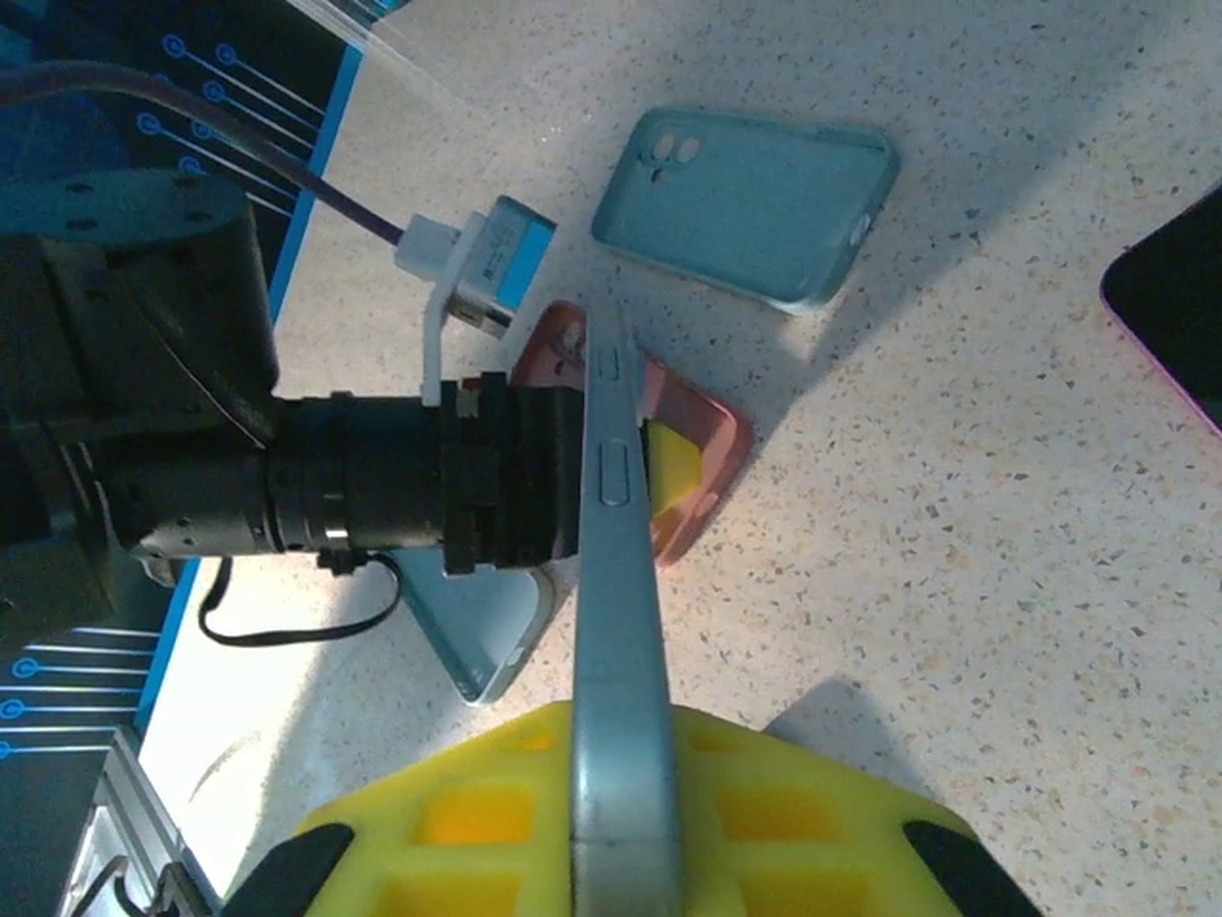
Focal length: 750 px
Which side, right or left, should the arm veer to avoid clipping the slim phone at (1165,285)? left
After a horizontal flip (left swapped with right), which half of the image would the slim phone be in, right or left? left
